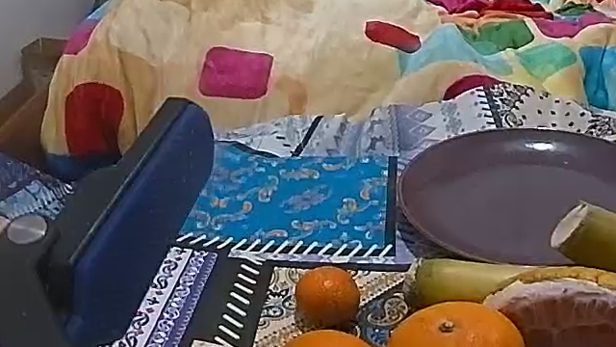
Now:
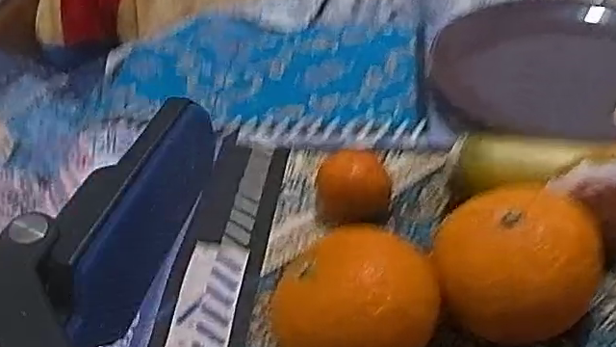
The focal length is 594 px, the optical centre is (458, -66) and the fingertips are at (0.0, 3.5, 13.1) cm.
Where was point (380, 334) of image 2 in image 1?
out of view
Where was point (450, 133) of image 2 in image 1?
[412, 255]
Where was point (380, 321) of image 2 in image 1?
out of view
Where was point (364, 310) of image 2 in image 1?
out of view
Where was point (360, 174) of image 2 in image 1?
[333, 286]
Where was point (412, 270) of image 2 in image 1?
out of view
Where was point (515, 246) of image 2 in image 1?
out of view
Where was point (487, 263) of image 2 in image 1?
out of view
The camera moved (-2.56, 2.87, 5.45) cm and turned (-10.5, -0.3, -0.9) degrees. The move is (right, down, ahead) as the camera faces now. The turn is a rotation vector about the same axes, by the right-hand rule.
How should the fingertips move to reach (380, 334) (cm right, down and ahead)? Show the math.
In image 1: out of view, so can't triangulate
Depth ≈ 15.8 cm
Right of the camera ≈ -2.5 cm
Down from the camera ≈ 12.9 cm
From the fingertips = (right, down, depth) - fingertips = (-2.5, 12.9, 15.8) - (0.0, 3.5, 13.1) = (-2.5, 9.4, 2.7) cm
Between the fingers? no
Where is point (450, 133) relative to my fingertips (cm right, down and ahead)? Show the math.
In image 1: (412, 255)
Lens distortion: too large to triangulate
Depth ≈ 33.0 cm
Right of the camera ≈ -0.5 cm
Down from the camera ≈ 11.5 cm
From the fingertips = (right, down, depth) - fingertips = (-0.5, 11.5, 33.0) - (0.0, 3.5, 13.1) = (-0.5, 8.0, 19.9) cm
Between the fingers? no
